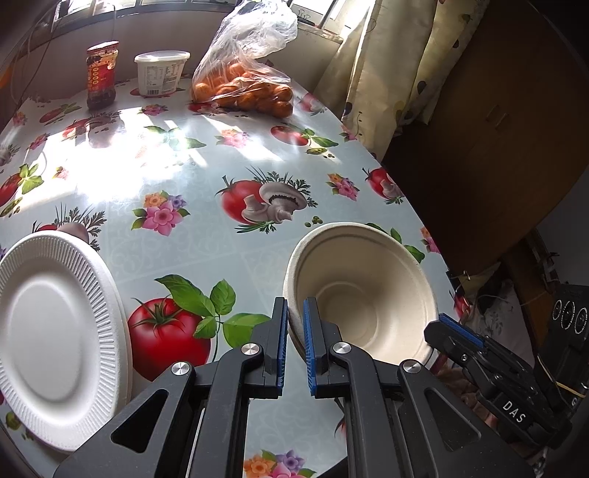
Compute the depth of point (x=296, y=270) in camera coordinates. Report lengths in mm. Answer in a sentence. The distance between the lens and point (x=296, y=270) is 143 mm.
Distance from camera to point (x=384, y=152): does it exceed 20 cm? yes
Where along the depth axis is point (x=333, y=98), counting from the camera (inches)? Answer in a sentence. From the lens, point (x=333, y=98) is about 25.1 in away.
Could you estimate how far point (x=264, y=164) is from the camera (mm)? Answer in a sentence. From the lens, point (x=264, y=164) is about 287 mm away.
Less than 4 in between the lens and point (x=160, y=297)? no
